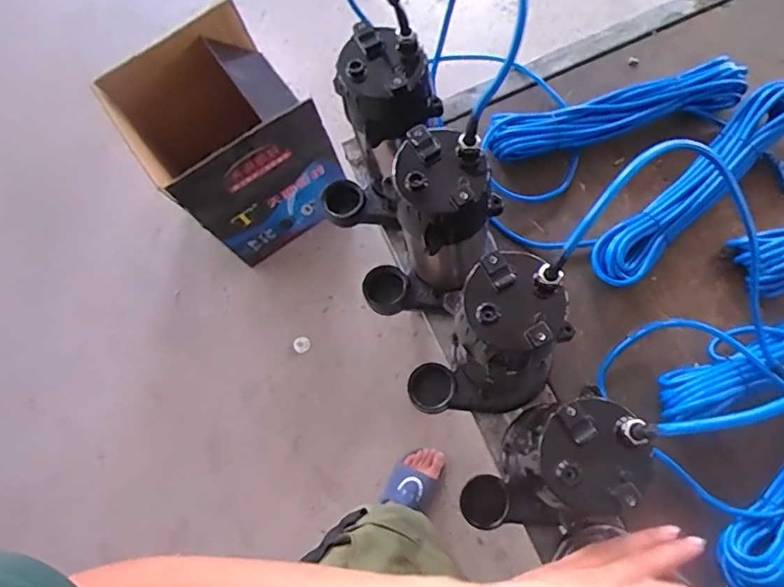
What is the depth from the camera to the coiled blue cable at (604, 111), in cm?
70.8
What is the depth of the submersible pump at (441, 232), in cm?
55.1
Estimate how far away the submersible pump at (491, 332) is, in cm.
51.6
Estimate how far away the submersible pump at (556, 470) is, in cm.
48.1
